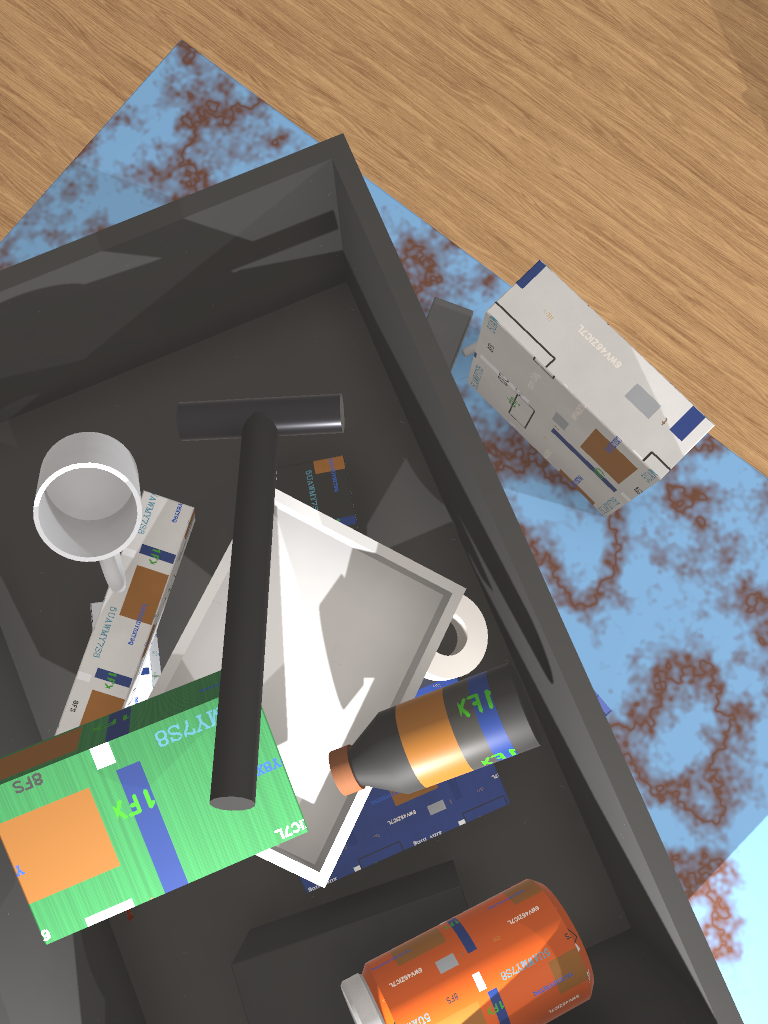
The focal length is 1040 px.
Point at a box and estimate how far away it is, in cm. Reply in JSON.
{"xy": [581, 392], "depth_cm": 69.1}
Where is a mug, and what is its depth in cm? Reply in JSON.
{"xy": [89, 502], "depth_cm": 71.9}
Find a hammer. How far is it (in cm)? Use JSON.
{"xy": [250, 567], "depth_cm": 62.4}
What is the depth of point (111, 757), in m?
0.594
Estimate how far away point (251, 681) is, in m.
0.586
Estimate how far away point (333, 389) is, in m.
0.872
